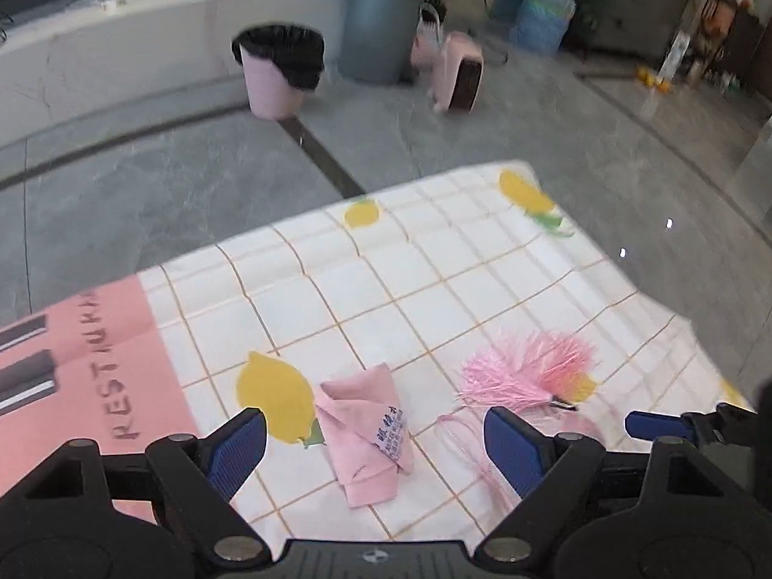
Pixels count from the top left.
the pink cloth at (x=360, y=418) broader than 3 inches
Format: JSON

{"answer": false}

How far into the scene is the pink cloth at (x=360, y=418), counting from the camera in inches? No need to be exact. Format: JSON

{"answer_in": 10}

